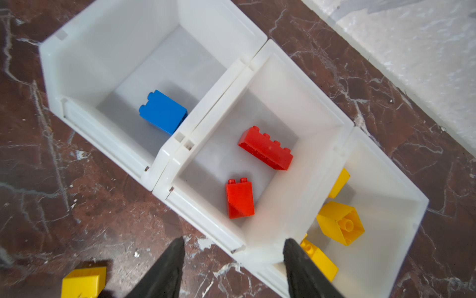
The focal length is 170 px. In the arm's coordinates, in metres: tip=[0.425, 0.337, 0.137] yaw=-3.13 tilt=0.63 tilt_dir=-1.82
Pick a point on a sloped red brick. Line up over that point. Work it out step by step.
Sloped red brick: pixel (240, 197)
Spot straight below the gripper: (215, 212)
Error right in the image ≈ 0.032 m
Error up in the image ≈ 0.012 m
Image right, in the arm's axes = (cos(yaw), sin(yaw)) = (cos(-3.13), sin(-3.13)) = (-1.000, -0.012)
Image up, in the arm's axes = (-sin(yaw), cos(yaw)) = (0.012, -1.000)
Move = error right × image right + error up × image up = 0.032 × (-1.000, -0.012) + 0.012 × (0.012, -1.000) = (-0.032, -0.012) m
Target = tip + move = (0.425, 0.337) + (-0.032, -0.012) = (0.393, 0.325) m
Distance to move = √((-0.032)² + (-0.012)²) = 0.034 m
Lined up before moving (within 0.02 m)? 0.034 ≥ 0.02, so no
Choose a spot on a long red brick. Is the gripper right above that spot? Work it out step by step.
Long red brick: pixel (265, 148)
Spot straight below the gripper: (215, 212)
Error right in the image ≈ 0.060 m
Error up in the image ≈ 0.065 m
Image right, in the arm's axes = (cos(yaw), sin(yaw)) = (cos(-3.13), sin(-3.13)) = (-1.000, -0.012)
Image up, in the arm's axes = (-sin(yaw), cos(yaw)) = (0.012, -1.000)
Move = error right × image right + error up × image up = 0.060 × (-1.000, -0.012) + 0.065 × (0.012, -1.000) = (-0.059, -0.066) m
Target = tip + move = (0.425, 0.337) + (-0.059, -0.066) = (0.366, 0.271) m
Distance to move = √((-0.059)² + (-0.066)²) = 0.089 m
Lined up (within 0.02 m)? 0.089 ≥ 0.02, so no
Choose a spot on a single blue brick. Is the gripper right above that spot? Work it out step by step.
Single blue brick: pixel (162, 112)
Spot straight below the gripper: (215, 212)
Error right in the image ≈ -0.057 m
Error up in the image ≈ 0.099 m
Image right, in the arm's axes = (cos(yaw), sin(yaw)) = (cos(-3.13), sin(-3.13)) = (-1.000, -0.012)
Image up, in the arm's axes = (-sin(yaw), cos(yaw)) = (0.012, -1.000)
Move = error right × image right + error up × image up = -0.057 × (-1.000, -0.012) + 0.099 × (0.012, -1.000) = (0.058, -0.098) m
Target = tip + move = (0.425, 0.337) + (0.058, -0.098) = (0.483, 0.239) m
Distance to move = √(0.058² + (-0.098)²) = 0.114 m
Lined up (within 0.02 m)? 0.114 ≥ 0.02, so no
